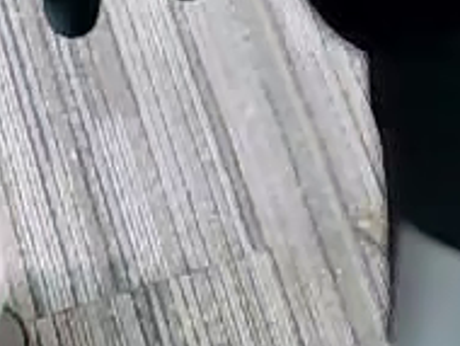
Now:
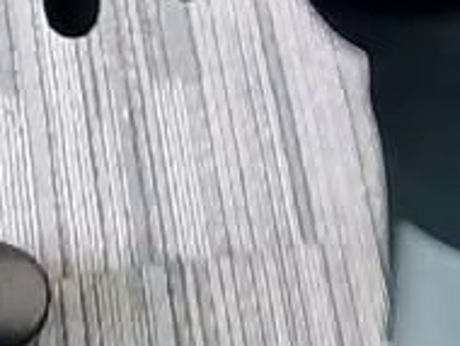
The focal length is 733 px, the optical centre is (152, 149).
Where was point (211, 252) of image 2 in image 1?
[171, 272]
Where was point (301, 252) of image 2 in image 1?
[252, 260]
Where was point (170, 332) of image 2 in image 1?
out of view
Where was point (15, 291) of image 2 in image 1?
out of view
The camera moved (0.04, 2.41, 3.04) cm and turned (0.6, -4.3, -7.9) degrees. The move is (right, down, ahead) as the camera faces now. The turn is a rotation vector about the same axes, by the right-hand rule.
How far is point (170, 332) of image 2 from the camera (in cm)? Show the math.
Same point in image 1: out of view, so can't triangulate
Estimated depth ~ 39.7 cm
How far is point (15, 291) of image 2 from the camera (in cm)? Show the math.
Same point in image 1: out of view, so can't triangulate
Estimated depth ~ 36.0 cm
